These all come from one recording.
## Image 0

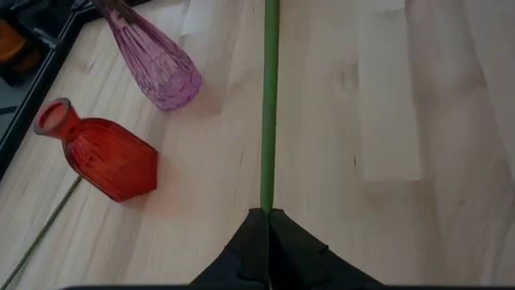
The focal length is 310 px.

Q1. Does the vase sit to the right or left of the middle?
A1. Left

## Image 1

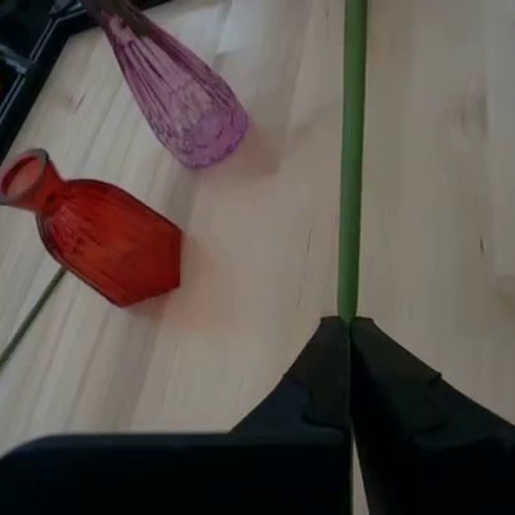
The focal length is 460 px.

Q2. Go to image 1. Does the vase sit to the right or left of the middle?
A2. Left

